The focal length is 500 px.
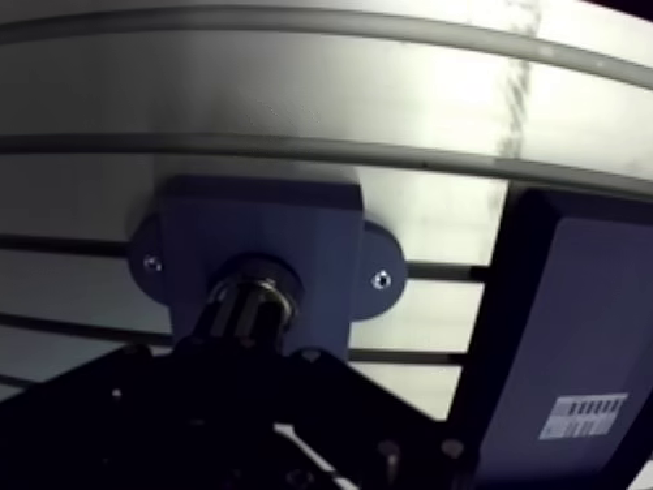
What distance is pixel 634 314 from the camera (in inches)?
8.58

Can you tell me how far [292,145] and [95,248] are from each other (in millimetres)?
106

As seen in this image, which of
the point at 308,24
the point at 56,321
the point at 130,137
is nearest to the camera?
the point at 308,24

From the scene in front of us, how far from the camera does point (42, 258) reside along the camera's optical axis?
0.21 m

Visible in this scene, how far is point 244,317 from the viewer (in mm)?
154

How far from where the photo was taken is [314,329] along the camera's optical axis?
199 mm

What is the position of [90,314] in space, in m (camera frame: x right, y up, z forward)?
(-0.118, -0.034, 0.229)

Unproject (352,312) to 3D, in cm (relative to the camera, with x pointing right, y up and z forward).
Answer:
(1.0, -2.6, 19.5)

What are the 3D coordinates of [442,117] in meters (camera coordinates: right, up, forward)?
(0.044, 0.048, 0.182)

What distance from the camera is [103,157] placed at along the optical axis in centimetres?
19.1

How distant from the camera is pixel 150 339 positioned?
238 millimetres

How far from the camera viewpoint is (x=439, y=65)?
172 mm

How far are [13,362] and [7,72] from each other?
17.0 cm

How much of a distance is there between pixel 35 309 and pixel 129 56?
14.3 centimetres

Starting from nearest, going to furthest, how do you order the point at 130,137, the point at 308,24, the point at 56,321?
the point at 308,24, the point at 130,137, the point at 56,321

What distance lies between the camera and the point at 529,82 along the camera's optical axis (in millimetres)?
174

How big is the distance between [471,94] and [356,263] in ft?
0.26

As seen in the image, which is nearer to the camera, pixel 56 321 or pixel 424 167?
pixel 424 167

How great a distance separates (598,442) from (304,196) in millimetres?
244

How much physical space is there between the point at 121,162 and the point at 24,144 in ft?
0.18

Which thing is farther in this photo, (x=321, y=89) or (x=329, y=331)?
(x=329, y=331)

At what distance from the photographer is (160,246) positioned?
20.0cm

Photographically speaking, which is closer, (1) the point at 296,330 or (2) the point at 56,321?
(1) the point at 296,330
